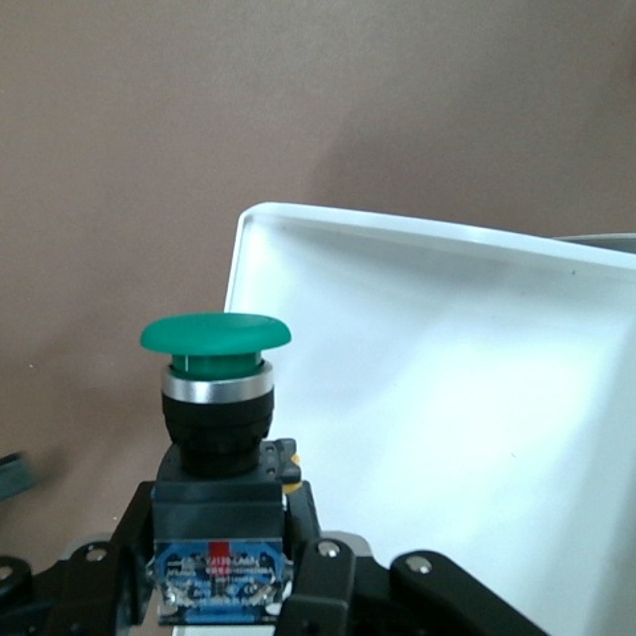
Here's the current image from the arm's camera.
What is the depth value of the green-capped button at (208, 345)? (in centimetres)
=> 12.4 cm.
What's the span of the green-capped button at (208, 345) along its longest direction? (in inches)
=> 1.3 in.
